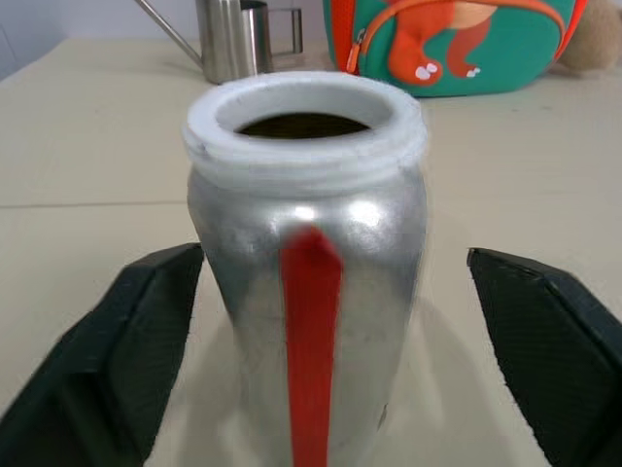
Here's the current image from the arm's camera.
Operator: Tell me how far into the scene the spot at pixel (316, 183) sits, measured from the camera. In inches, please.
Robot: Around 2.6 inches.
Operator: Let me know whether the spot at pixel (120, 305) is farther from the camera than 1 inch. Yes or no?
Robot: yes
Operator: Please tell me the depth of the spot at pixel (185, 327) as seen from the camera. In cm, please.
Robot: Depth: 8.3 centimeters.
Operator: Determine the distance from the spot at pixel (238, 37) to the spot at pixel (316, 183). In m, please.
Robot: Approximately 0.426 meters.
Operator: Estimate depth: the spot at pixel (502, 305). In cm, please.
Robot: Estimated at 8.4 centimeters.
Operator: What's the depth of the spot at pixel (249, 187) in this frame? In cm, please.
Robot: Maybe 6.8 centimeters.
